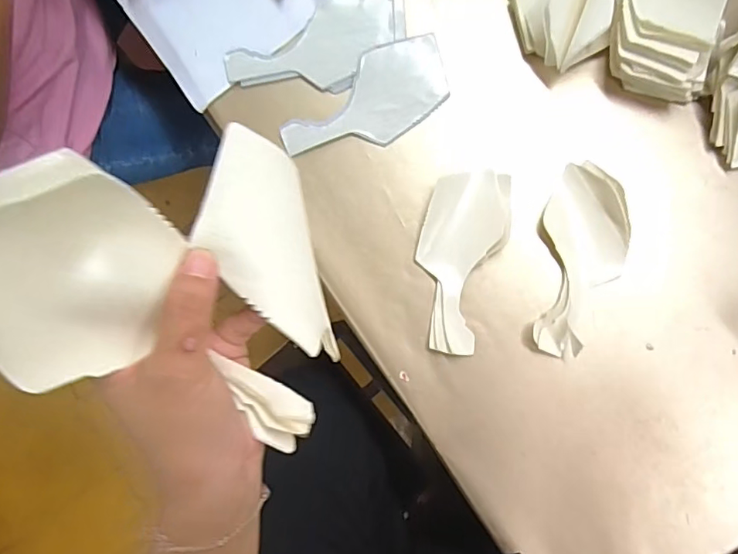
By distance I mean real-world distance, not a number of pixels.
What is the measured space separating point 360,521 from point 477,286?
314mm

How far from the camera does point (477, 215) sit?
52.2 centimetres

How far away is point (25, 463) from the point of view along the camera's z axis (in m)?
1.417

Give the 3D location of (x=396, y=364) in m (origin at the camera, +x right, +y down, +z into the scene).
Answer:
(0.027, 0.088, 0.537)

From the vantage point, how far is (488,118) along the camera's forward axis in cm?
54.4

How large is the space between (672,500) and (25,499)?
155.3 cm

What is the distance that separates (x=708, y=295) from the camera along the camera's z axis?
510 millimetres

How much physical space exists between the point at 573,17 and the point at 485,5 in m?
0.095

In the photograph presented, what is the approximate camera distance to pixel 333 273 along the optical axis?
546 millimetres

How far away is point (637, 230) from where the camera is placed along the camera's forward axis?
51.1 cm

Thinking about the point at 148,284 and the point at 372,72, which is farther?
the point at 372,72

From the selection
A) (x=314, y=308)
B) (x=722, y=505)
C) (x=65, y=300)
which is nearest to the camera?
(x=65, y=300)

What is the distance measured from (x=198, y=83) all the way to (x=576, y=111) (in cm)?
39.5

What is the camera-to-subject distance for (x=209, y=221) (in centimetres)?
24.5

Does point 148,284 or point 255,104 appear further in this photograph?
point 255,104

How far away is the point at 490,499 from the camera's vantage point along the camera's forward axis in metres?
0.518

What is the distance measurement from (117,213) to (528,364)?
16.32 inches

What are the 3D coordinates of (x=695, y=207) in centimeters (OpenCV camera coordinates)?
(31.4, -6.7, 51.3)

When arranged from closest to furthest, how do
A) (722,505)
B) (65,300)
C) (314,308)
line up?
(65,300)
(314,308)
(722,505)

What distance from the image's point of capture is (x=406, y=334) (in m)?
0.536

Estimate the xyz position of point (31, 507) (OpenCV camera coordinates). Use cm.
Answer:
(-90.2, 61.4, 142.3)

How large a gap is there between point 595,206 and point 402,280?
0.649 feet
